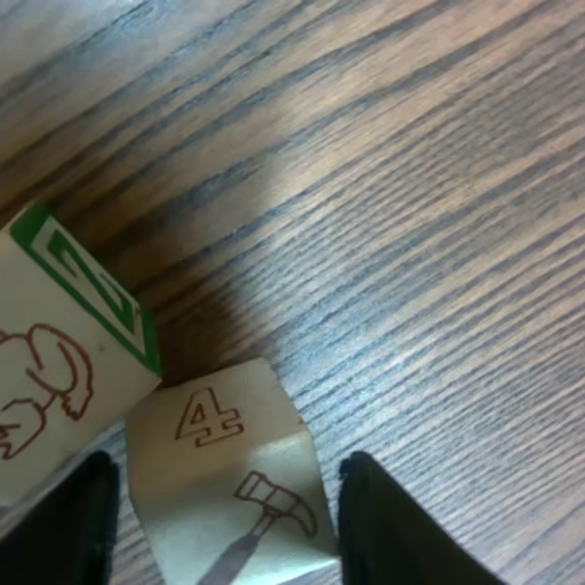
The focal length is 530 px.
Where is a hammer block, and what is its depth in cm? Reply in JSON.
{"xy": [228, 463], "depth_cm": 8.3}
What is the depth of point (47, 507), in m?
0.071
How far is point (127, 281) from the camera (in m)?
0.101
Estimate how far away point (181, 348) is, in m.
0.107
